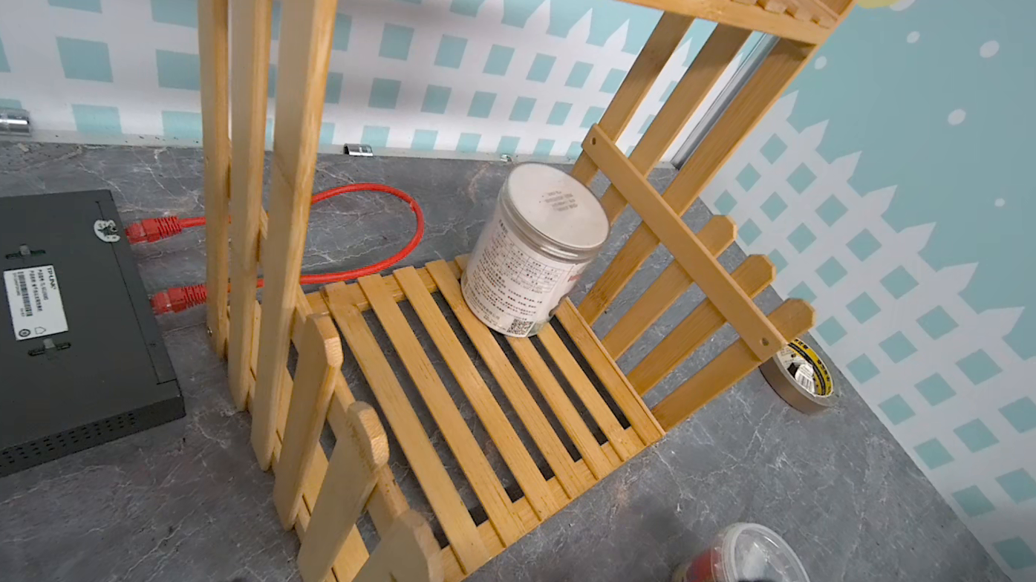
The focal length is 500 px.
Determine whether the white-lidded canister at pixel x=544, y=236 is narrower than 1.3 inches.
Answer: No
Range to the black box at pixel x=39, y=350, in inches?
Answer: The black box at pixel x=39, y=350 sits about 10.2 inches away.
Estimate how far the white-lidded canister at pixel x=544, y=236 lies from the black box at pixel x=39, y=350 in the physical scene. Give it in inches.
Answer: Straight line: 11.5 inches.
